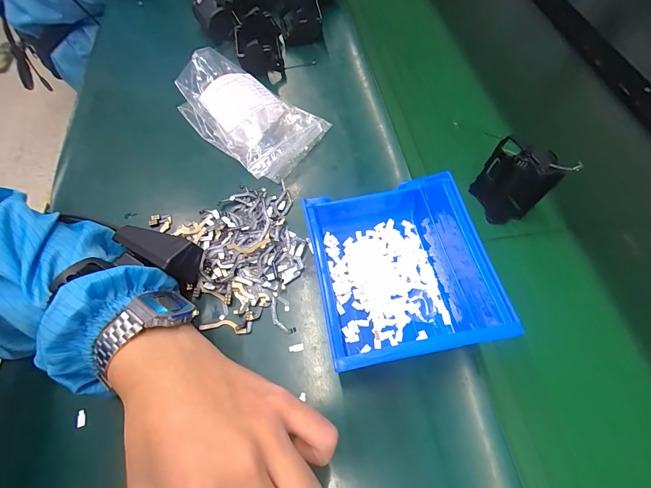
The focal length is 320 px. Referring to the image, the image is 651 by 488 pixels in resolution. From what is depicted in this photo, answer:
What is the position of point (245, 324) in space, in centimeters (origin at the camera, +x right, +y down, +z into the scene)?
(-6.4, 6.4, 25.4)

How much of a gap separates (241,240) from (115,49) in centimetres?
64.9

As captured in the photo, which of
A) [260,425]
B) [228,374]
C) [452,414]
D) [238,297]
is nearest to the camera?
[260,425]

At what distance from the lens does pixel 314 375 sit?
0.774 ft

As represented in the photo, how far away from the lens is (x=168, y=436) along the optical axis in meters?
0.157

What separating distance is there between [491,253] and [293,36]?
377 mm

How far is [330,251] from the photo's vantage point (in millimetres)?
280

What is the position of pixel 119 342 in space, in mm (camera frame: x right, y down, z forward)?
(-123, 59, 191)

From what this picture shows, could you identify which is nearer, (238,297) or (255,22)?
(238,297)

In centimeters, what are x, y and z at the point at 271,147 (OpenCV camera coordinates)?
(-5.2, -9.4, 31.1)

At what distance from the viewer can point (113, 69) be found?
697mm

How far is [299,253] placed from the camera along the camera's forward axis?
27.9 centimetres

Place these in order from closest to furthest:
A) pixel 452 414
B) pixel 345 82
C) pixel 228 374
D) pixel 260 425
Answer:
pixel 260 425 → pixel 228 374 → pixel 452 414 → pixel 345 82

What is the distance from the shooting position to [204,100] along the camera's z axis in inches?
12.86

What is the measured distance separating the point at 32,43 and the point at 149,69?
0.267 metres

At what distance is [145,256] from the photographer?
243 mm

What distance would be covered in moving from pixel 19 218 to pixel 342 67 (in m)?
0.367

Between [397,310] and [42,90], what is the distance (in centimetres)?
202.4

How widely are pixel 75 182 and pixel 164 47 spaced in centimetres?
46.2

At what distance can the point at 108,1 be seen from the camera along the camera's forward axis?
0.546 metres

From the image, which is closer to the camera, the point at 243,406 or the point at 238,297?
the point at 243,406

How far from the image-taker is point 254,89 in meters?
0.329

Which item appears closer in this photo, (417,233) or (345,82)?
(417,233)
